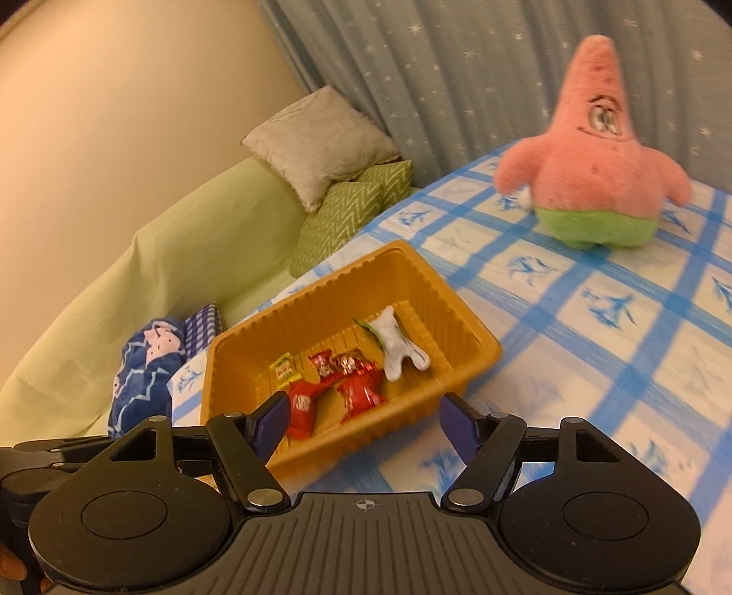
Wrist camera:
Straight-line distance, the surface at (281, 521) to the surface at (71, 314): 158.9 centimetres.
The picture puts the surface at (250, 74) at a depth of 121.5 centimetres.
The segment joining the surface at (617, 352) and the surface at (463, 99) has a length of 80.6 centimetres.
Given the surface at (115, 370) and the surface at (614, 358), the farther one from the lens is the surface at (115, 370).
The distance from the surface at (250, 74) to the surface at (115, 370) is 144.9 centimetres.
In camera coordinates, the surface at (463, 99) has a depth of 76.2 centimetres.
